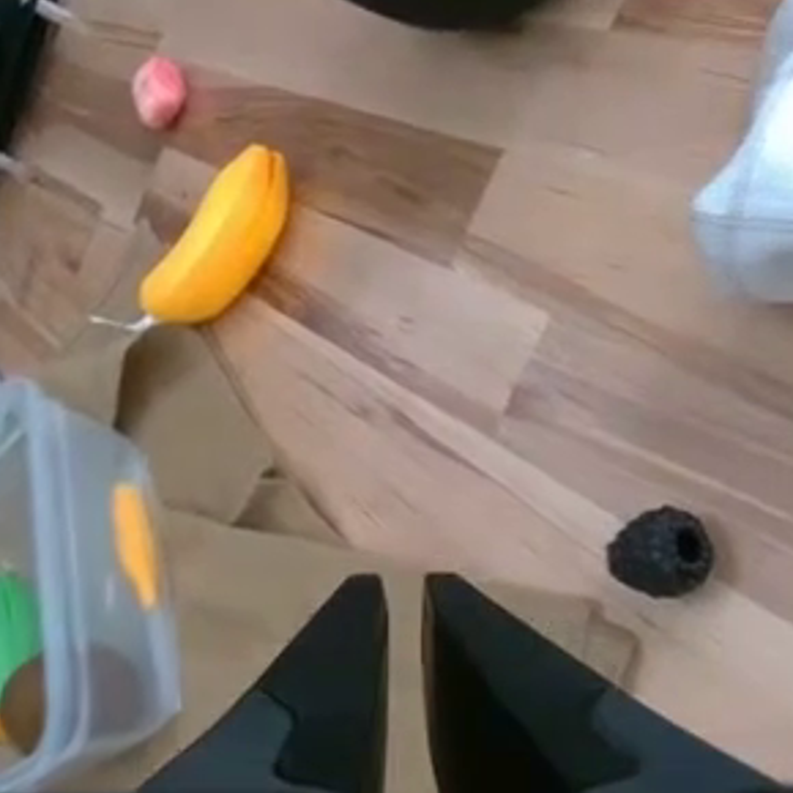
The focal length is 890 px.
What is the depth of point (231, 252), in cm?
37.4
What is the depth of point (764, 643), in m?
0.217
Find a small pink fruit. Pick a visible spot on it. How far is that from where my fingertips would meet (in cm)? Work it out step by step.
Where the fingertips would meet: pixel (417, 610), depth ~ 10.9 cm
Small pink fruit: pixel (157, 86), depth ~ 45.1 cm
Ahead = object depth - fingertip depth = 45.1 - 10.9 = 34.2 cm
Right of the fingertips ~ -9.9 cm
Down from the fingertips ~ -20.9 cm
Total distance = sqrt(ahead**2 + right**2 + down**2) = sqrt(34.2**2 + (-9.9)**2 + (-20.9)**2) = 41.3 cm
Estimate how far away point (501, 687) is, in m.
0.074
